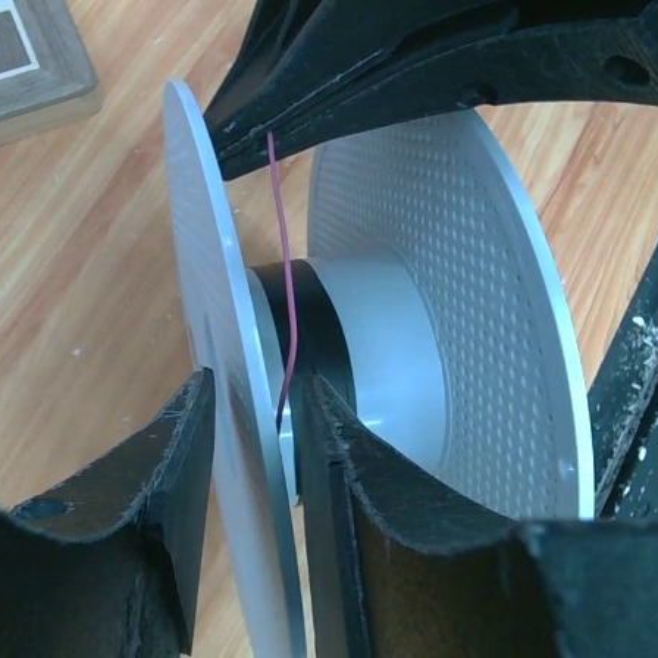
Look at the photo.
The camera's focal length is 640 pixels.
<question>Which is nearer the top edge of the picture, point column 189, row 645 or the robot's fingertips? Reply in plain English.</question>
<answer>The robot's fingertips are closer to the top edge than point column 189, row 645.</answer>
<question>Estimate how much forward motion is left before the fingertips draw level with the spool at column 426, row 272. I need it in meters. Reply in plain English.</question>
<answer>Projected onto the approach axis, the distance from the fingertips to the spool at column 426, row 272 comes to 0.040 m.</answer>
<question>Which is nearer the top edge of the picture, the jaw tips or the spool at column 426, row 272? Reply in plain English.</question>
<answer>The spool at column 426, row 272 is closer to the top edge than the jaw tips.</answer>
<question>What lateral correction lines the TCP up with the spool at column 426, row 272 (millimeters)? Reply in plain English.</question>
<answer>To line the gripper up with the spool at column 426, row 272, it needs to move 47 mm right.</answer>
